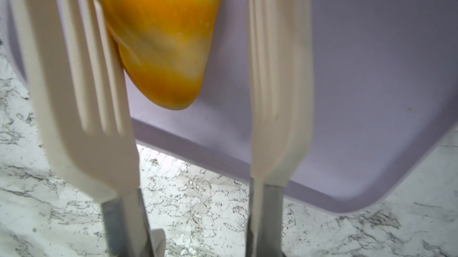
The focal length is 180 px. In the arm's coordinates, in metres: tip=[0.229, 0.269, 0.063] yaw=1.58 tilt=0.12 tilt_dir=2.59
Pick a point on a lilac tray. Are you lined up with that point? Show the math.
Lilac tray: pixel (390, 25)
Where the gripper would land: (200, 174)
Gap right in the image: about 0.114 m
Gap up in the image: about 0.099 m
Image right, in the arm's axes = (cos(yaw), sin(yaw)) = (cos(1.58), sin(1.58)) = (-0.009, 1.000)
Image up, in the arm's axes = (-sin(yaw), cos(yaw)) = (-1.000, -0.009)
Move = gap right * image right + gap up * image up = 0.114 * (-0.009, 1.000) + 0.099 * (-1.000, -0.009) = (-0.100, 0.113) m
New position = tip + move = (0.229, 0.269) + (-0.100, 0.113) = (0.129, 0.382) m
Distance to move = sqrt((-0.100)^2 + 0.113^2) = 0.151 m
Lined up (within 0.02 m)? 0.151 >= 0.02, so no
